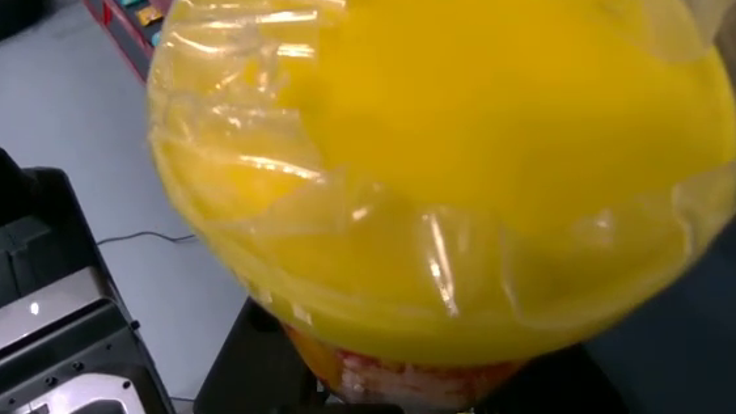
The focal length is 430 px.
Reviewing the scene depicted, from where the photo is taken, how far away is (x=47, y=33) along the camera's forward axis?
2031mm

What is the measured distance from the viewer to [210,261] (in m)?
1.38

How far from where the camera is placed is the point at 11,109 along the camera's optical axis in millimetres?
1765

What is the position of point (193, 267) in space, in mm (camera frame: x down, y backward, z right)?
(200, -1371, -573)

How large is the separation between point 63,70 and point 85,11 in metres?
0.43

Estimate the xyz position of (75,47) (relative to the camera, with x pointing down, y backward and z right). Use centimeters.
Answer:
(-74.7, -196.6, -137.6)

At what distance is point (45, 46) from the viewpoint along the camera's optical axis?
197.9cm

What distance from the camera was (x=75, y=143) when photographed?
5.453ft

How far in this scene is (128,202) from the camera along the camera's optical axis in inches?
59.71

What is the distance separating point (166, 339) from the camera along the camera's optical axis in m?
1.25

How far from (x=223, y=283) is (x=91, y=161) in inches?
31.42

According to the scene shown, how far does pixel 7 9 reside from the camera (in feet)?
5.99

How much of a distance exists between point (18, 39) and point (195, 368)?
75.51 inches

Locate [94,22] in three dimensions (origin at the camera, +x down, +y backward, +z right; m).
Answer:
(-0.903, -2.062, -1.341)

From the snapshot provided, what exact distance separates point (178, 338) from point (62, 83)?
136.1 cm

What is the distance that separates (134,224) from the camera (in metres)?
1.47
